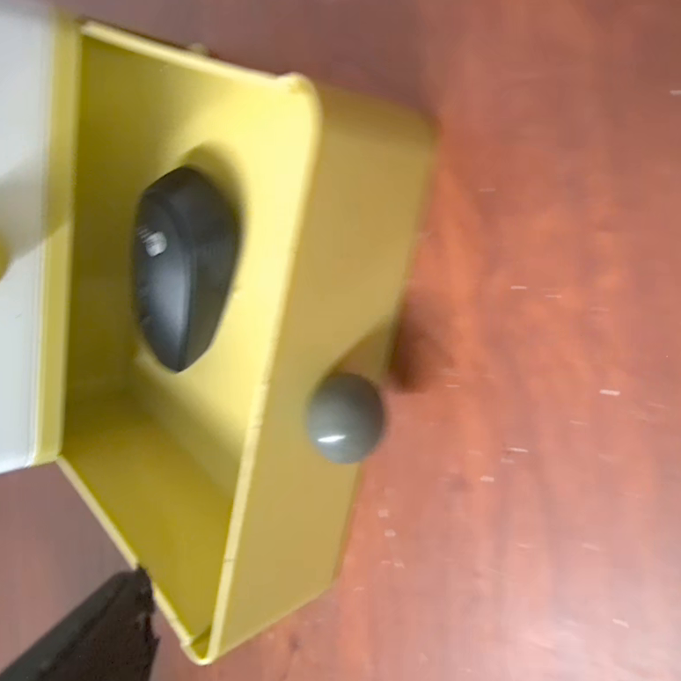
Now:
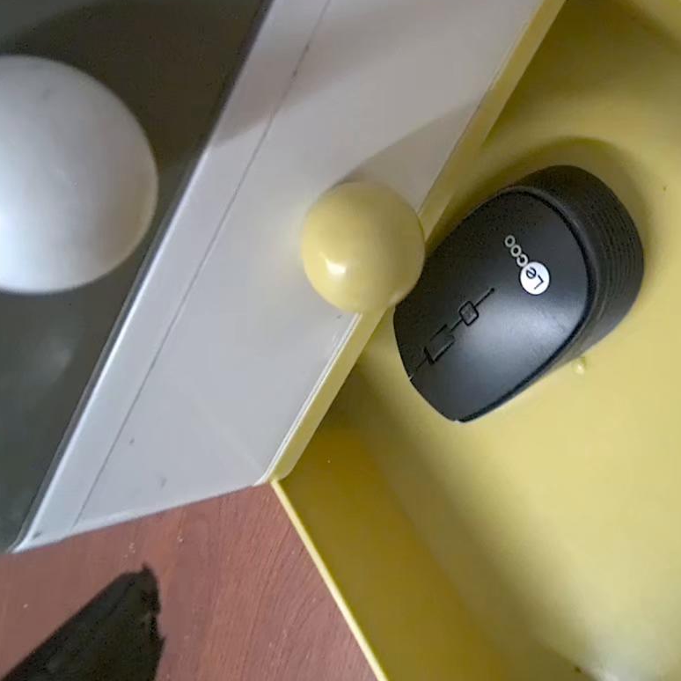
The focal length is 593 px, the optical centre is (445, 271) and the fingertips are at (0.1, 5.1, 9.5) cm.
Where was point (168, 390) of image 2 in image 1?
out of view
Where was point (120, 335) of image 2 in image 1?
out of view
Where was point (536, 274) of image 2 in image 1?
[157, 241]
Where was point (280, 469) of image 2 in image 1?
[47, 443]
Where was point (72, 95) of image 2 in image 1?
out of view
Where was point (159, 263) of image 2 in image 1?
out of view
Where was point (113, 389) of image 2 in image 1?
out of view
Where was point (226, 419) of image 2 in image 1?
out of view
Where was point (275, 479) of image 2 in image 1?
[53, 455]
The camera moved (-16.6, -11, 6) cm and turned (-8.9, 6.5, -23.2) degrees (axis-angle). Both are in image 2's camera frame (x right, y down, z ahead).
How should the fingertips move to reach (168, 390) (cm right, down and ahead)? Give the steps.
Match in image 1: out of view, so can't triangulate
Depth by eye ≈ 13.6 cm
Right of the camera ≈ -6.4 cm
Down from the camera ≈ 2.5 cm
Offset = (right, down, depth) − fingertips = (-6.4, 2.5, 13.6) − (0.1, 5.1, 9.5) = (-6.5, -2.6, 4.1) cm
Between the fingers? no
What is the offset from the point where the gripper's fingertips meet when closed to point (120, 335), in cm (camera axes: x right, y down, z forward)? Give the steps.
Match in image 1: out of view, so can't triangulate
Depth by eye ≈ 12.0 cm
Right of the camera = (x − centre x) × depth / focal length = (120 − 445) × 12.0 / 593 = -6.6 cm
Down from the camera = (y − centre y) × depth / focal length = (335 − 271) × 12.0 / 593 = 1.3 cm
Offset = (right, down, depth) − fingertips = (-6.6, 1.3, 12.0) − (0.1, 5.1, 9.5) = (-6.7, -3.8, 2.5) cm
Between the fingers? no
